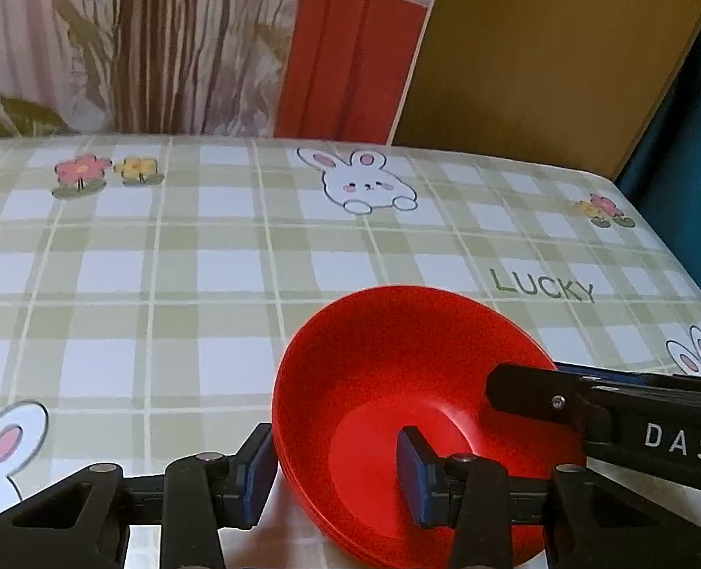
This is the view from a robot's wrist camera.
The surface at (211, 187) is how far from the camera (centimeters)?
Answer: Around 28.6 cm.
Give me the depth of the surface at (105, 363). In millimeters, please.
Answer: 186 mm or so.
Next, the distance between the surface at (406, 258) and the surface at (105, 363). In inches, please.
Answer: Roughly 6.8 in in a straight line.
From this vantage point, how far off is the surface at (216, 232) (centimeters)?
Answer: Maybe 25.9 cm.
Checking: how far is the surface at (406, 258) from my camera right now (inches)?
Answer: Looks like 11.0 in.
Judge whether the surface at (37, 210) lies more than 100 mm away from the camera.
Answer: yes
